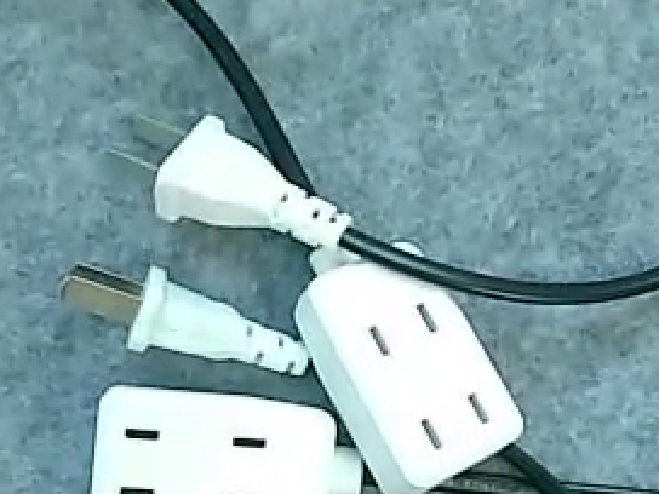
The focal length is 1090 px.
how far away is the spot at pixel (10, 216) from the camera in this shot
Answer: approx. 244 millimeters
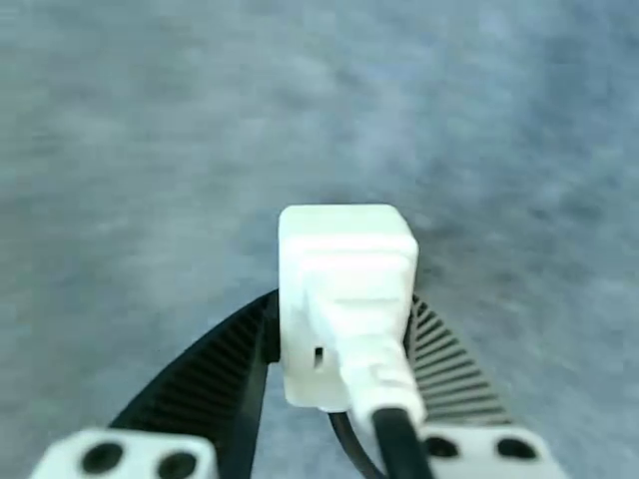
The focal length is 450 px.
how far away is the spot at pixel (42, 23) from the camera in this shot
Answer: approx. 105 millimeters
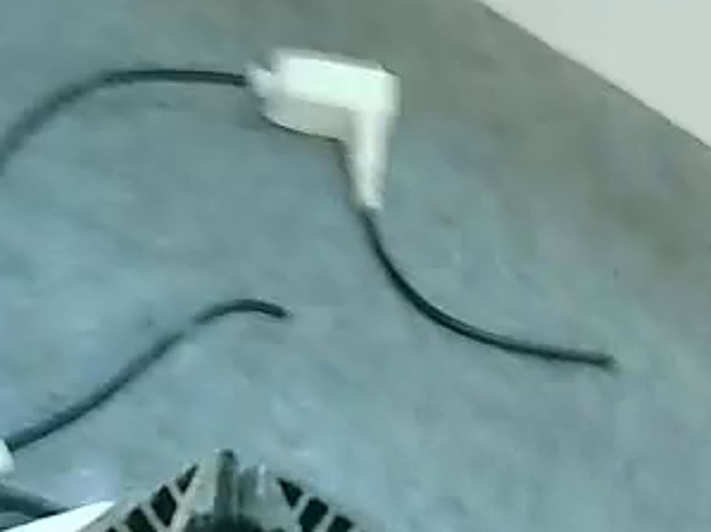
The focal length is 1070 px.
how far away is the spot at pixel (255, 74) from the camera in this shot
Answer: approx. 454 millimeters
